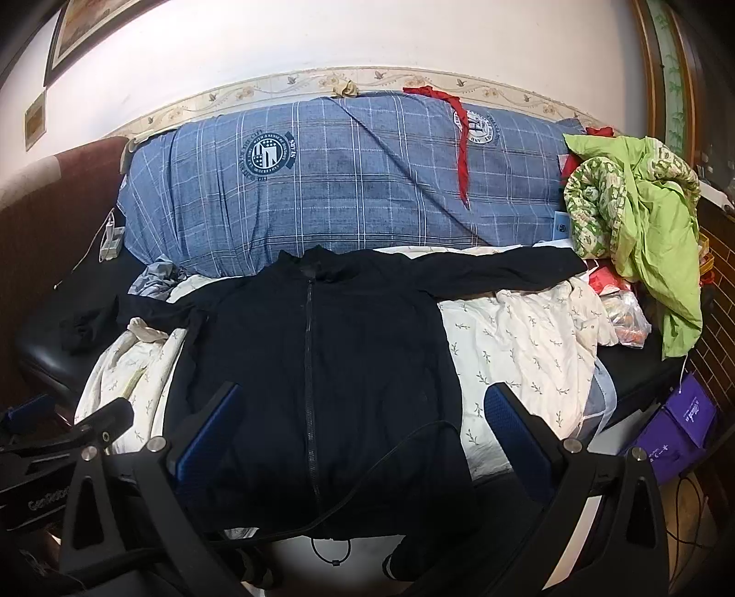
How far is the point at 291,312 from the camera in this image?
52.5 cm

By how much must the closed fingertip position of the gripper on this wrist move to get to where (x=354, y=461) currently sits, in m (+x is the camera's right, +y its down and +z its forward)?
(-0.013, 0.163, 0.185)

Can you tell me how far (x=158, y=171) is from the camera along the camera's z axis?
609 mm

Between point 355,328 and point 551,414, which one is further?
point 355,328

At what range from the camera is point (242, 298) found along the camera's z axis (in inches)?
22.39

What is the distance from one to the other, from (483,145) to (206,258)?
0.853 m

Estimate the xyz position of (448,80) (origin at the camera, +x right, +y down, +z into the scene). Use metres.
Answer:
(0.311, -0.820, 0.764)

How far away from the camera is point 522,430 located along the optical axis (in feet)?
0.258

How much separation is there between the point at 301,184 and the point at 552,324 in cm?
67.6

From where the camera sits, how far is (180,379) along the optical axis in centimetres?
37.9

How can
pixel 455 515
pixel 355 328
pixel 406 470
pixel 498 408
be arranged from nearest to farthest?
1. pixel 498 408
2. pixel 455 515
3. pixel 406 470
4. pixel 355 328

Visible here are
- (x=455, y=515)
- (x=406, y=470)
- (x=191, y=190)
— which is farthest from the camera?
(x=191, y=190)

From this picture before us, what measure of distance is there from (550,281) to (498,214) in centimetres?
27.1

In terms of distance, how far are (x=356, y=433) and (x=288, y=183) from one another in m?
0.612

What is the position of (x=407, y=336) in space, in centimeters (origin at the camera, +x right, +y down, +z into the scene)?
(7.0, 5.5, 45.4)

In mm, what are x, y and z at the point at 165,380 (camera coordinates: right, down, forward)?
(-353, 139, 394)

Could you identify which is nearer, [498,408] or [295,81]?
[498,408]

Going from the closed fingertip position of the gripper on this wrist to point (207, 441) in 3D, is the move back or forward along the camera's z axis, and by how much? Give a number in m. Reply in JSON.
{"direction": "back", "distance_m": 0.053}

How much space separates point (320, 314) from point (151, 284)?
0.503 meters

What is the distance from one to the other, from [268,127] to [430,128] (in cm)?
44.4

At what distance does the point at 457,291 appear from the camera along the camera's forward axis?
546mm

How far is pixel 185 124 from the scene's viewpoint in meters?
0.636

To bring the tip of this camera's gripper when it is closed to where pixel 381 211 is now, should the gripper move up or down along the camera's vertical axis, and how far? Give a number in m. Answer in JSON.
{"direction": "up", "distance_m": 0.271}

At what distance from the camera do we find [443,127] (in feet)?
2.148

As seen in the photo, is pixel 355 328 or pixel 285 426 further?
pixel 355 328

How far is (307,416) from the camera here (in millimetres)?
357

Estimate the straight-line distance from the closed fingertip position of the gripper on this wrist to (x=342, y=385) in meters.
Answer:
0.277
